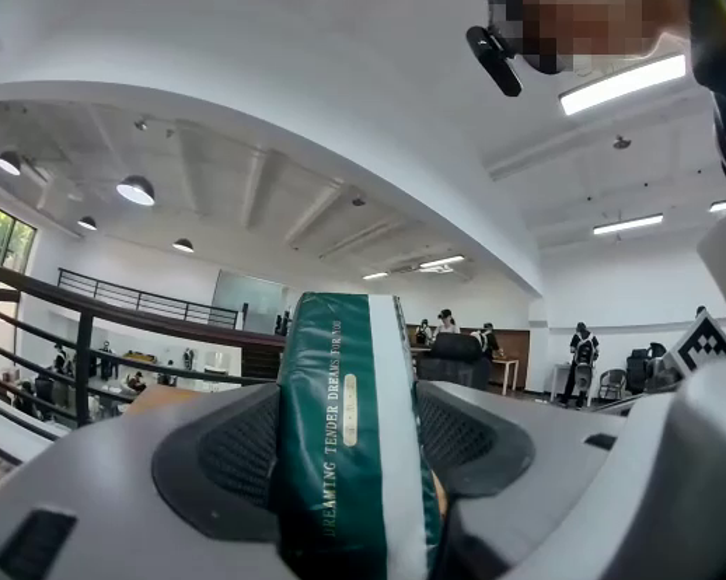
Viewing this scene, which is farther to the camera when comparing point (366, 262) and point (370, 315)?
point (366, 262)

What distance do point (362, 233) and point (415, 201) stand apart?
3565mm

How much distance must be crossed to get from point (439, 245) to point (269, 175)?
4148mm

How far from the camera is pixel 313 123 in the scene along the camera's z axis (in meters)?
1.11

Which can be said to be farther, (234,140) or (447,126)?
(234,140)

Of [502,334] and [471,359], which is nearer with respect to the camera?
[471,359]

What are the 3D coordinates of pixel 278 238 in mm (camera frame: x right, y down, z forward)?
(-2601, -1578, 6076)

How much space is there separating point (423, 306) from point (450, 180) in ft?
14.89

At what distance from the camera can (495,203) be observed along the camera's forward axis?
8.610 feet

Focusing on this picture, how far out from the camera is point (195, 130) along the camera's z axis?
7.296ft

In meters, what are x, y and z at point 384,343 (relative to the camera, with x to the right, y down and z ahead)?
(0.011, 0.027, 0.104)

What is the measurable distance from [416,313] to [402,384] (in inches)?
251.42

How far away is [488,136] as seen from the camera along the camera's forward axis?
2150 mm

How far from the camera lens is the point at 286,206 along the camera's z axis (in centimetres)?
453.3

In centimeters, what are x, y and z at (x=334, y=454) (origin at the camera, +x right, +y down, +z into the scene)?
(-1.0, 6.4, 7.0)

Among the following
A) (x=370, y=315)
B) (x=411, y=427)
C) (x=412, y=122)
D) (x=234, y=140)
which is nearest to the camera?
(x=411, y=427)

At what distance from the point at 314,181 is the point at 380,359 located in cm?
419.3

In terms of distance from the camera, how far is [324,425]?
0.250 ft

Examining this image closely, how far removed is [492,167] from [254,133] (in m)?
3.04

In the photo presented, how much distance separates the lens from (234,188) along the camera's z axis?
150.67 inches

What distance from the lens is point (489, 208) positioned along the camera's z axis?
2.49 m

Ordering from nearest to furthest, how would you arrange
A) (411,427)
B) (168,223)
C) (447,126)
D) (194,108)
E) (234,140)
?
(411,427) → (194,108) → (447,126) → (234,140) → (168,223)

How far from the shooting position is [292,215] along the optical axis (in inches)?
192.63
